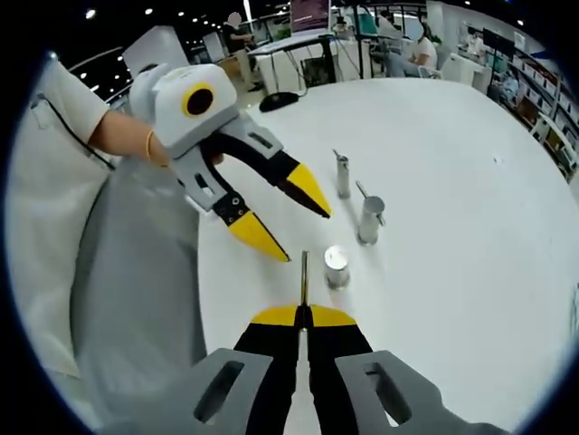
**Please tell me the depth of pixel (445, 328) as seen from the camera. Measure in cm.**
approx. 13.4 centimetres

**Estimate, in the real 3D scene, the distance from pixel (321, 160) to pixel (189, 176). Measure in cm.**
approx. 21.1 centimetres

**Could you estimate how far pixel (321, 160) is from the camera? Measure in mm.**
approx. 295 millimetres

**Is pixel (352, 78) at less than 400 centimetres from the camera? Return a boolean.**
true

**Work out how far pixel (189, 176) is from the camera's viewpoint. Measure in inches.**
approx. 5.3 inches

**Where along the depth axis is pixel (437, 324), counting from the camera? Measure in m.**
approx. 0.139 metres

